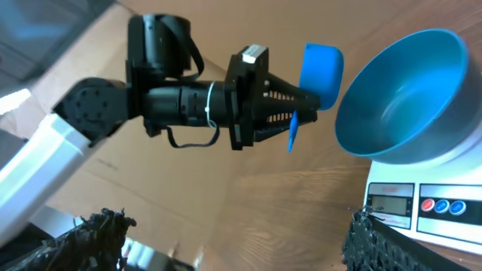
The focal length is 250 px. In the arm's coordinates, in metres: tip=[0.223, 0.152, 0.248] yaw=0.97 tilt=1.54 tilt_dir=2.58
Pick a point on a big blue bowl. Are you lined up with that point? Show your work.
Big blue bowl: at (409, 110)
Going straight down, the gripper lands: below the image
Offset right in the image ≈ 0.083 m
Offset up in the image ≈ 0.239 m
Image right, in the arm's axes = (cos(yaw), sin(yaw)) = (cos(0.97), sin(0.97)) = (0.565, 0.825)
Image up, in the arm's axes = (-sin(yaw), cos(yaw)) = (-0.825, 0.565)
Move = offset right × image right + offset up × image up = 0.083 × (0.565, 0.825) + 0.239 × (-0.825, 0.565) = (-0.150, 0.204) m
Target = tip + move = (0.223, 0.152) + (-0.150, 0.204) = (0.073, 0.356) m
Distance to move = √((-0.150)² + 0.204²) = 0.253 m
Lined up (within 0.02 m)? 0.253 ≥ 0.02, so no
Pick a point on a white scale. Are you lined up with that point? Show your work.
White scale: at (427, 192)
Going straight down, the gripper lands: below the image
Offset right in the image ≈ 0.022 m
Offset up in the image ≈ 0.145 m
Image right, in the arm's axes = (cos(yaw), sin(yaw)) = (cos(0.97), sin(0.97)) = (0.565, 0.825)
Image up, in the arm's axes = (-sin(yaw), cos(yaw)) = (-0.825, 0.565)
Move = offset right × image right + offset up × image up = 0.022 × (0.565, 0.825) + 0.145 × (-0.825, 0.565) = (-0.107, 0.100) m
Target = tip + move = (0.223, 0.152) + (-0.107, 0.100) = (0.116, 0.252) m
Distance to move = √((-0.107)² + 0.100²) = 0.146 m
Lined up (within 0.02 m)? 0.146 ≥ 0.02, so no
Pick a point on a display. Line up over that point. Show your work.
Display: at (394, 204)
Going straight down, the gripper lands: below the image
Offset right in the image ≈ -0.015 m
Offset up in the image ≈ 0.160 m
Image right, in the arm's axes = (cos(yaw), sin(yaw)) = (cos(0.97), sin(0.97)) = (0.565, 0.825)
Image up, in the arm's axes = (-sin(yaw), cos(yaw)) = (-0.825, 0.565)
Move = offset right × image right + offset up × image up = -0.015 × (0.565, 0.825) + 0.160 × (-0.825, 0.565) = (-0.140, 0.078) m
Target = tip + move = (0.223, 0.152) + (-0.140, 0.078) = (0.083, 0.230) m
Distance to move = √((-0.140)² + 0.078²) = 0.160 m
Lined up already (within 0.02 m)? 0.160 ≥ 0.02, so no
